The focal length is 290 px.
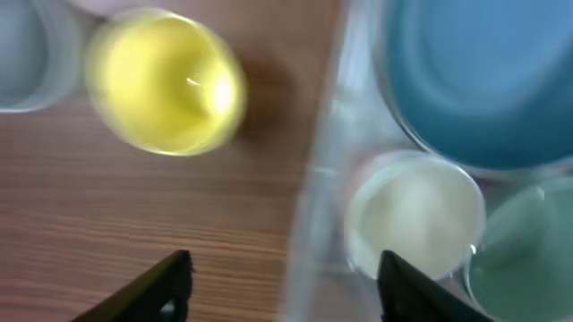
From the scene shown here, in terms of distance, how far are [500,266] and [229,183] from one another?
0.259 meters

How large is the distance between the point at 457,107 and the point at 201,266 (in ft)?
0.902

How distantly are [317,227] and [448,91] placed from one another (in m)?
0.166

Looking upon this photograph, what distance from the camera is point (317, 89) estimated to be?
24.5 cm

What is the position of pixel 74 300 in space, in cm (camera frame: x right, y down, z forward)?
(-21.9, 14.3, 29.5)

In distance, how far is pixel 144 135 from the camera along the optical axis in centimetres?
17.6

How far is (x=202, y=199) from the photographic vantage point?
26.9 centimetres

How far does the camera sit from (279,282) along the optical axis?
295mm

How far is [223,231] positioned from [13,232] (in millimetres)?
198

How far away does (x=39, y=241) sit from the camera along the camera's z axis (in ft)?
0.907

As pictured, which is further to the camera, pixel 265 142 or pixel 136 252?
pixel 136 252

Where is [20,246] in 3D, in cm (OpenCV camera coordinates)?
(-25.7, 8.2, 27.7)

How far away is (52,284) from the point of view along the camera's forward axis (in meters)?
0.290

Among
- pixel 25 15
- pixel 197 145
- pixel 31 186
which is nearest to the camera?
pixel 197 145

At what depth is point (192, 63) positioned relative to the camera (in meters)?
0.233

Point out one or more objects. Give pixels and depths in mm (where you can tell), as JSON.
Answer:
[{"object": "grey cup", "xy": [22, 54], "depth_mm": 232}, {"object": "blue bowl", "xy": [483, 81], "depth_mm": 239}, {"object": "yellow cup", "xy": [166, 82], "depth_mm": 219}, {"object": "green bowl", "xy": [528, 260], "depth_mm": 259}, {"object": "cream cup", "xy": [416, 215]}, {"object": "wall", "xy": [318, 206], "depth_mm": 273}]

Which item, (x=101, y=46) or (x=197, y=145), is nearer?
(x=197, y=145)

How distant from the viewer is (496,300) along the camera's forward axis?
0.808 feet
